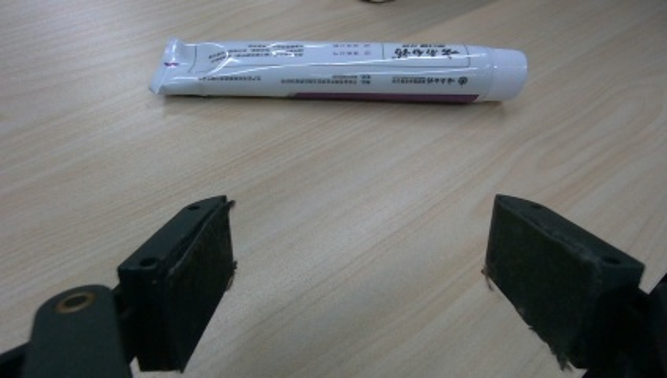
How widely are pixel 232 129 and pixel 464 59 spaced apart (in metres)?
0.127

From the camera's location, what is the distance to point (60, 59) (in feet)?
0.632

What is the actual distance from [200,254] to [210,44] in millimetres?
157

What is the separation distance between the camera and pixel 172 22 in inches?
8.77

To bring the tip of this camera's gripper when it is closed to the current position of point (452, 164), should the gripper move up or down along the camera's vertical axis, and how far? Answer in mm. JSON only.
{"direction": "up", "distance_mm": 20}

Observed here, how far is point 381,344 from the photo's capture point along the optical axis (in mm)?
122

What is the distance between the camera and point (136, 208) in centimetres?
14.3

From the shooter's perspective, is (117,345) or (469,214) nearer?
(117,345)

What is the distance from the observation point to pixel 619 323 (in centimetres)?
6.4

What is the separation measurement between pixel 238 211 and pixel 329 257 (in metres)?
0.044

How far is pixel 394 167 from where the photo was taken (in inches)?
6.65

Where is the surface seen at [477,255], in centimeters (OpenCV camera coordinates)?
(6.1, 2.8, 14.5)

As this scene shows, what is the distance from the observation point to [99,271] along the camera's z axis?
0.418 ft

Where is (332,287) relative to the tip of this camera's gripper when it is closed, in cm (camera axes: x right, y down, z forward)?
(-1.0, 3.0, 1.8)

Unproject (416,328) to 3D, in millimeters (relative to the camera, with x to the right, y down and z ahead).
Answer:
(30, 51, 126)

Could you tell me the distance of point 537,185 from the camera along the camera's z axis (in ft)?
0.559

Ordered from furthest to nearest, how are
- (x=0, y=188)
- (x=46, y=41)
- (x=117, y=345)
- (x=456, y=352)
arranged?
(x=46, y=41) → (x=0, y=188) → (x=456, y=352) → (x=117, y=345)

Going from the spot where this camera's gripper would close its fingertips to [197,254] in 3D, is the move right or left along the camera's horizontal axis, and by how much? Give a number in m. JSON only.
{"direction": "left", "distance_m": 0.039}

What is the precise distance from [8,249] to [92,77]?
0.102m

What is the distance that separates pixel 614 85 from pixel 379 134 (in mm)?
174

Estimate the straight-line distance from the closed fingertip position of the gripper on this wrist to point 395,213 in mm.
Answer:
44

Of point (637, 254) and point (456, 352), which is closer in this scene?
point (456, 352)

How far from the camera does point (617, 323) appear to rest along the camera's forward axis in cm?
6.4

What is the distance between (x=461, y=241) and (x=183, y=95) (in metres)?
0.160

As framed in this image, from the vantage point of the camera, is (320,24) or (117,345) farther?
(320,24)

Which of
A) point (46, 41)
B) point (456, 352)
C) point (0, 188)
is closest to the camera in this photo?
point (456, 352)

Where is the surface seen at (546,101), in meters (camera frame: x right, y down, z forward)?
(0.131, -0.054, 0.209)
